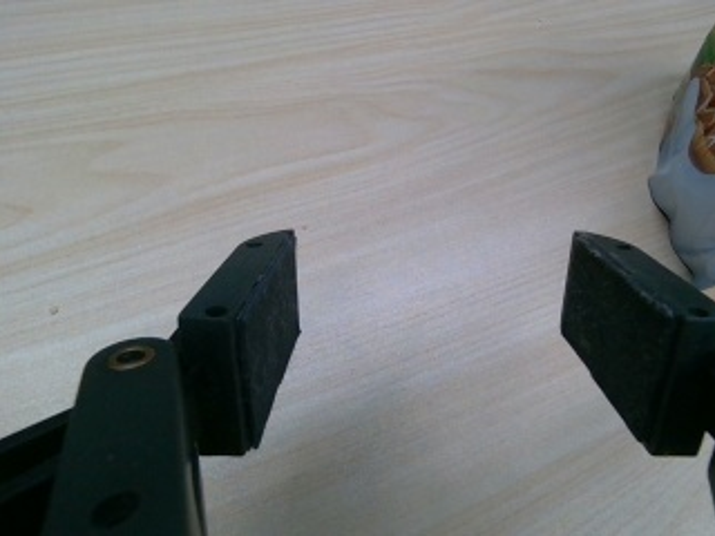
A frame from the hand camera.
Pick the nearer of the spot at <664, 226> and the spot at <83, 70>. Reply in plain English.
Looks like the spot at <664, 226>.

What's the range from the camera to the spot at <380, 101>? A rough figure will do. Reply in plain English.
About 19 cm from the camera.

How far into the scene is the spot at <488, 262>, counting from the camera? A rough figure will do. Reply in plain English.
15 cm from the camera.

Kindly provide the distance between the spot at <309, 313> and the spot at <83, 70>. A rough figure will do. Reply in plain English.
Close to 14 cm.

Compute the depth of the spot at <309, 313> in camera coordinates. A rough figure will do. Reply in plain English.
About 14 cm from the camera.

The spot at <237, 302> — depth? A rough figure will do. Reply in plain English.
The spot at <237, 302> sits about 8 cm away.

